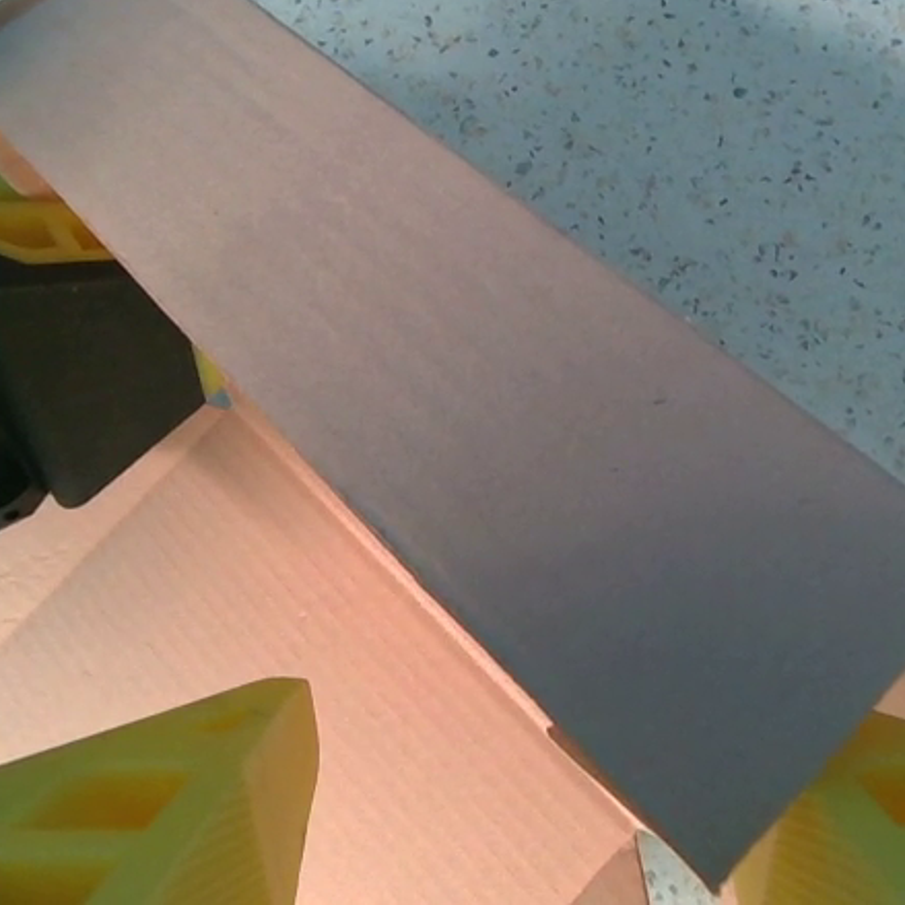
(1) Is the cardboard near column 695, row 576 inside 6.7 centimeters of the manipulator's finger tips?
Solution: yes
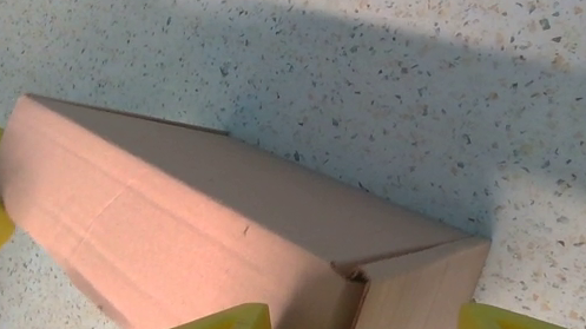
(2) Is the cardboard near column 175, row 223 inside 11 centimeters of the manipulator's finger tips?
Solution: yes
